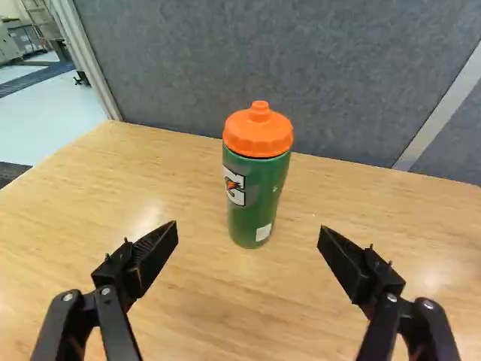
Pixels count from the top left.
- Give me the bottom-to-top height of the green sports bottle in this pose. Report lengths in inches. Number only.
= 8.5
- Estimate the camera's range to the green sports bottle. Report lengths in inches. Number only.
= 6.2
